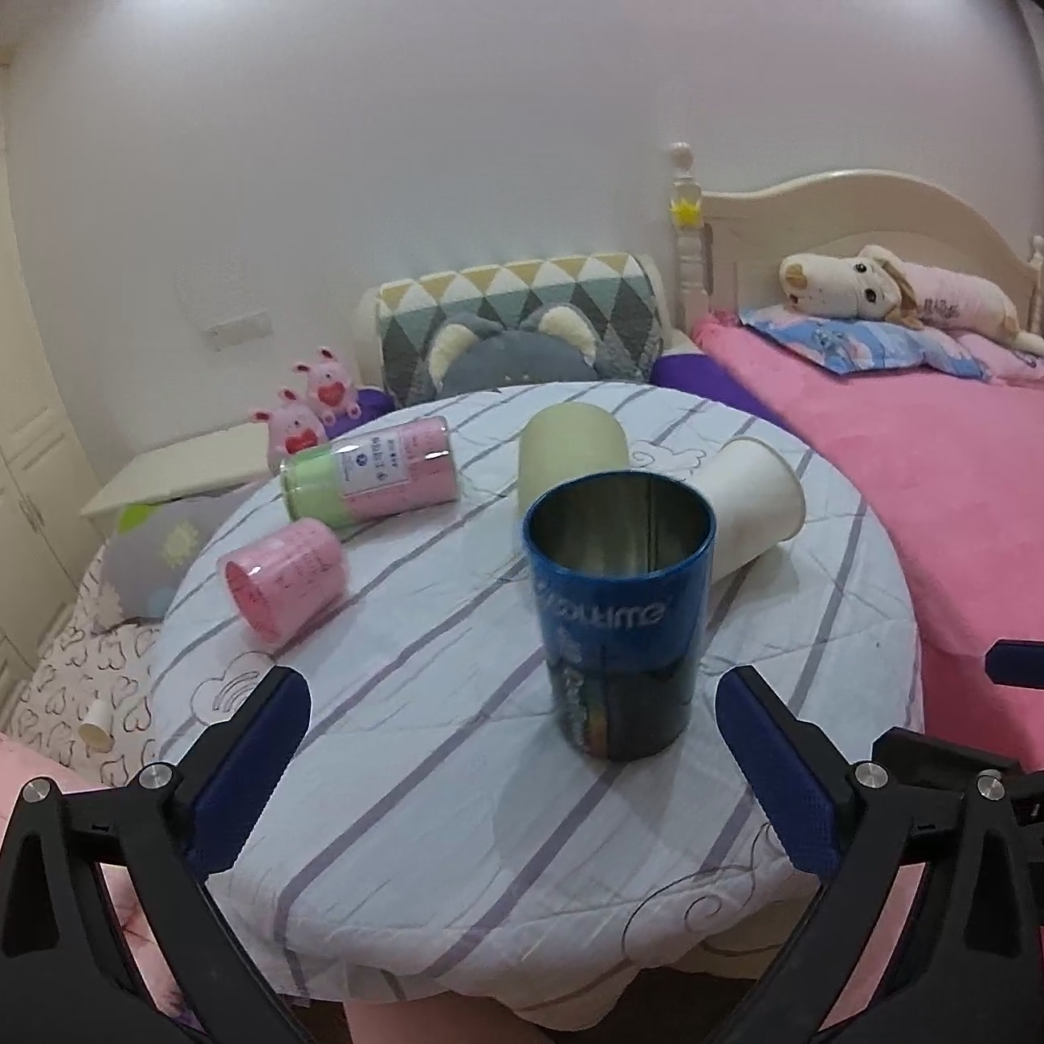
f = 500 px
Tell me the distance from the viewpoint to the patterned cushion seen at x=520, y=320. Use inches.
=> I'd estimate 41.2 inches.
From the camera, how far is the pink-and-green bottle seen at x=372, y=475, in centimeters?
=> It's roughly 34.6 centimeters from the lens.
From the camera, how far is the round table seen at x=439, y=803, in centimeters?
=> It's about 18.9 centimeters away.
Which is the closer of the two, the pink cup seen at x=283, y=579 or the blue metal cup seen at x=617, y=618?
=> I'd say the blue metal cup.
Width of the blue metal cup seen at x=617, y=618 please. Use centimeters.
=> About 5.8 centimeters.
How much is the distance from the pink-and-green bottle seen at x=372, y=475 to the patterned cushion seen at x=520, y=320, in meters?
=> Somewhere around 0.831 meters.
